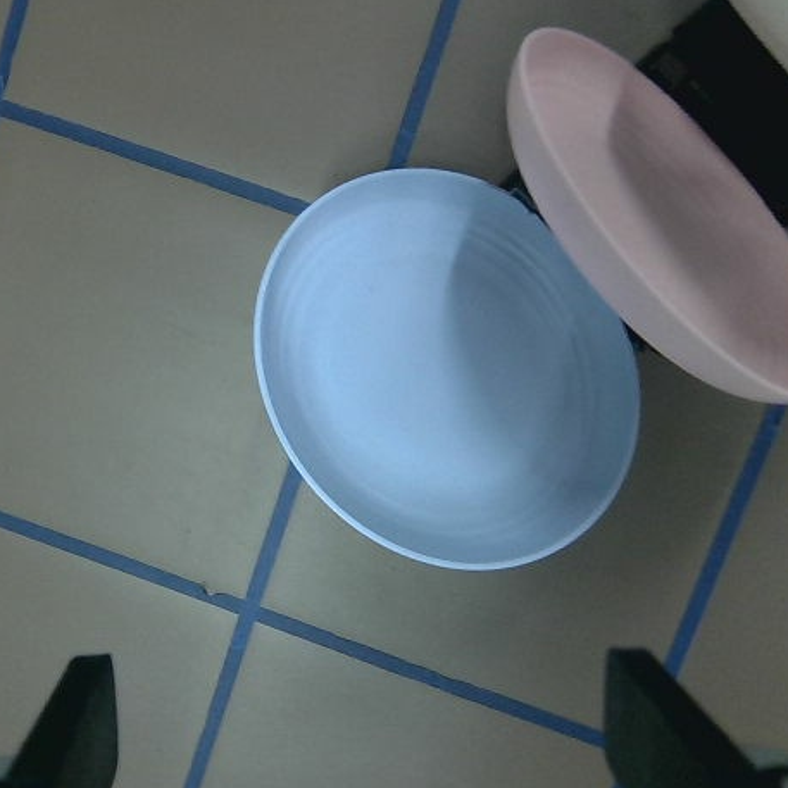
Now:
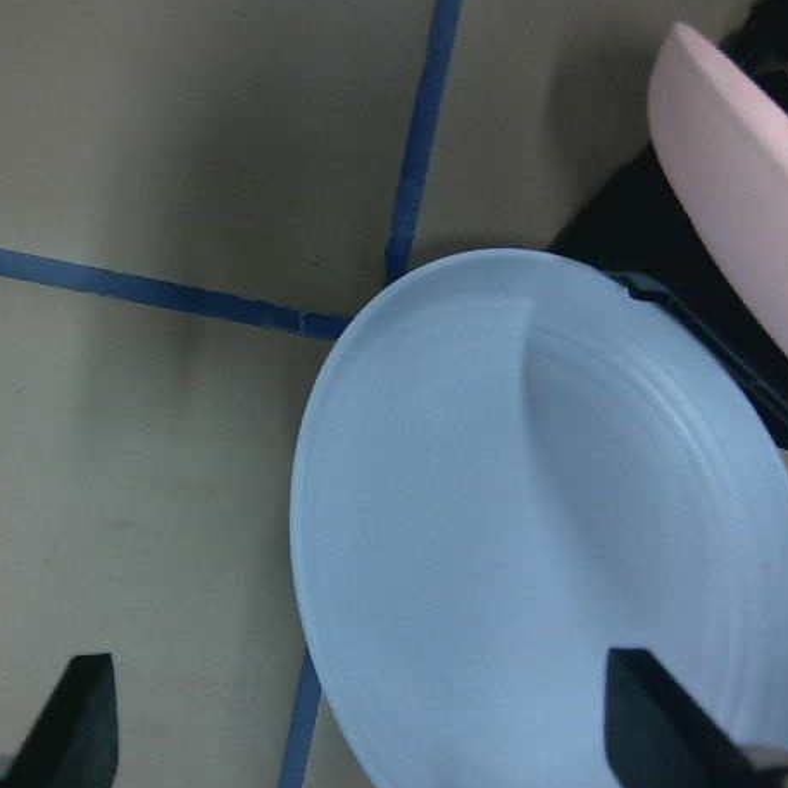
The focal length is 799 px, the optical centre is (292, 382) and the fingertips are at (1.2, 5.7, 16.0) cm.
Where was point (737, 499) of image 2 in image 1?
[598, 374]
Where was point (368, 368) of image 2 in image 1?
[338, 233]
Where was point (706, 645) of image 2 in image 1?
[548, 457]
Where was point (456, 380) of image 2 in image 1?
[403, 255]
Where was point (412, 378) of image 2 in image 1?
[371, 248]
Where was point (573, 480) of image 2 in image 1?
[476, 334]
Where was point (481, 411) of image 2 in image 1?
[418, 277]
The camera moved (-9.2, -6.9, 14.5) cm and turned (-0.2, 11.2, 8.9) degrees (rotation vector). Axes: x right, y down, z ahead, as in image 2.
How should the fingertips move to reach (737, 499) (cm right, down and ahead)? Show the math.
Same point in image 1: (598, 374)
Lens distortion: small
Without the rotation = (598, 374) rotated by (0.2, -11.2, -8.9) degrees = (425, 339)
Disparity in x = 425 - 737 = -312 px
Pixels from centre = 425 - 292 = 133 px
Depth = (focal length * move right - pixels from centre * move ahead) / disparity = (799 * (-9.2) - 133 * 14.5) / (-312) = (-7350.8 - 1928.5) / (-312) = -9279.3 / (-312) = 29.7 cm
Right of the camera = (x - centre x) * depth / focal length = (737 - 292) * 29.7 / 799 = 16.5 cm
Down from the camera = (y - centre y) * depth / focal length = (499 - 382) * 29.7 / 799 = 4.3 cm
From the fingertips = (right, down, depth) - fingertips = (16.5, 4.3, 29.7) - (1.2, 5.7, 16.0) = (15.3, -1.4, 13.7) cm
Between the fingers? no
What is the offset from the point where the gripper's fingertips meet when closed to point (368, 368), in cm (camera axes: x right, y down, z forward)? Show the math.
Same point in image 1: (338, 233)
Lens distortion: small
Without the rotation = (338, 233) rotated by (0.2, -11.2, -8.9) degrees = (157, 235)
Disparity in x = 157 - 368 = -211 px
Pixels from centre = 157 - 292 = -135 px
Depth = (focal length * move right - pixels from centre * move ahead) / disparity = (799 * (-9.2) - (-135) * 14.5) / (-211) = (-7350.8 - (-1957.5)) / (-211) = -5393.3 / (-211) = 25.6 cm
Right of the camera = (x - centre x) * depth / focal length = (368 - 292) * 25.6 / 799 = 2.4 cm
Down from the camera = (y - centre y) * depth / focal length = (368 - 382) * 25.6 / 799 = -0.4 cm
From the fingertips = (right, down, depth) - fingertips = (2.4, -0.4, 25.6) - (1.2, 5.7, 16.0) = (1.2, -6.1, 9.6) cm
Between the fingers? no
